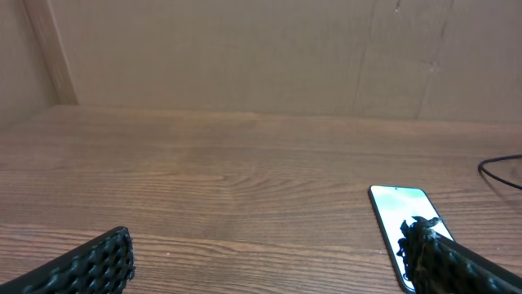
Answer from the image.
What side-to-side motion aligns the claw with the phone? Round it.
From here, 0.18 m right.
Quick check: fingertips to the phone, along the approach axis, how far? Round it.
The phone is 0.21 m ahead.
